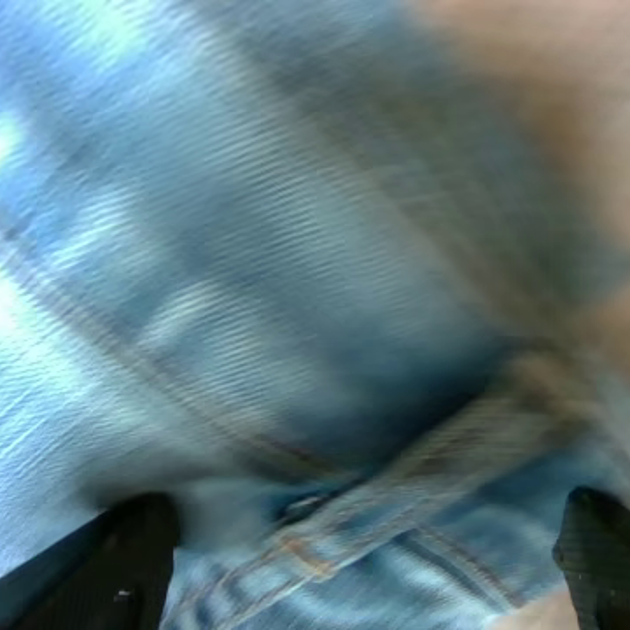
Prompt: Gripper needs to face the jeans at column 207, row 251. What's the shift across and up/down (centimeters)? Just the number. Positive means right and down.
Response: -2.8, -4.0

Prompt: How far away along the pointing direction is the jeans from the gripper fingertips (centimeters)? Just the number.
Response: 2.3

